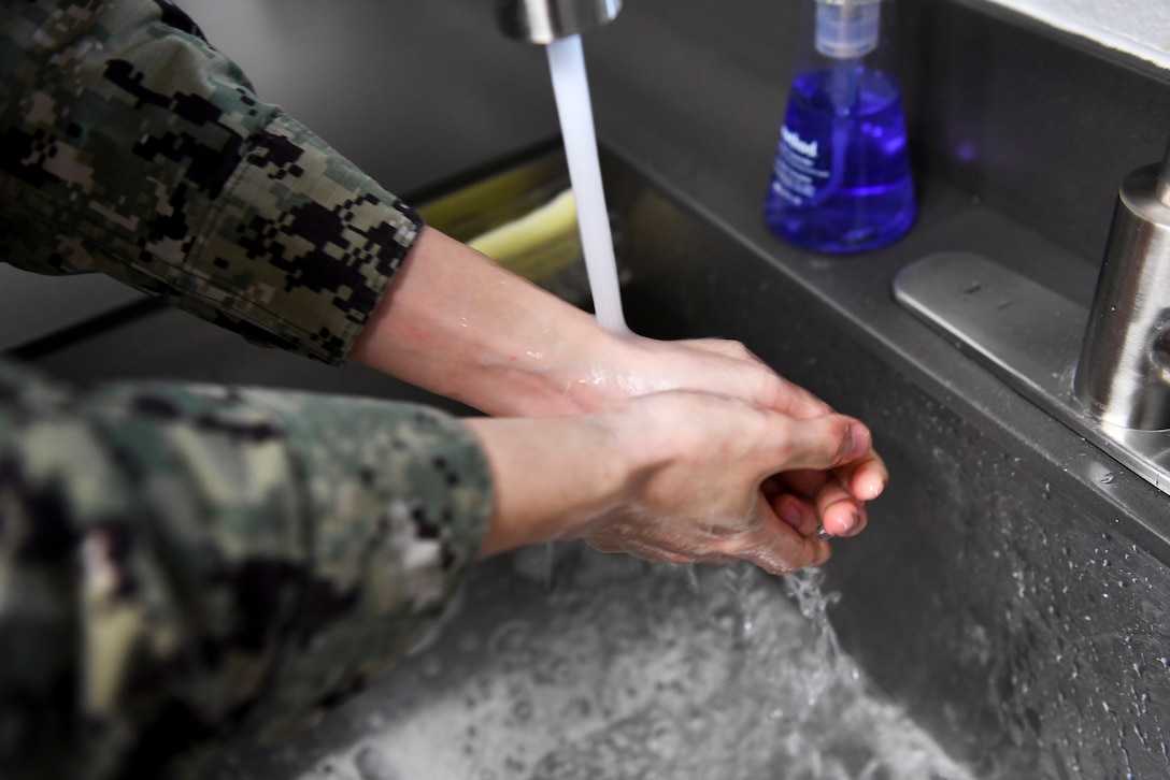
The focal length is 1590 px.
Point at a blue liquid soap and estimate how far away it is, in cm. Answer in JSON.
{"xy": [841, 163], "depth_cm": 88.1}
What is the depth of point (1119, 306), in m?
0.726
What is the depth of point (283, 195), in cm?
76.3
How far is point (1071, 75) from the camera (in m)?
0.806
